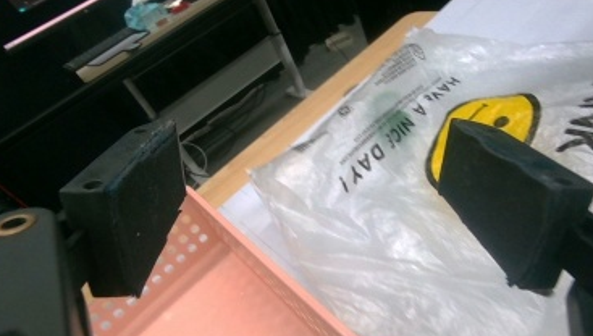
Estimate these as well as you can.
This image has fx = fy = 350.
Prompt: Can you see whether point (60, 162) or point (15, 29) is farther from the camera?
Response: point (60, 162)

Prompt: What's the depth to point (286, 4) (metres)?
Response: 2.2

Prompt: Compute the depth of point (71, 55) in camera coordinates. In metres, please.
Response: 1.5

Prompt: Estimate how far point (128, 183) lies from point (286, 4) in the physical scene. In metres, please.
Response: 2.3

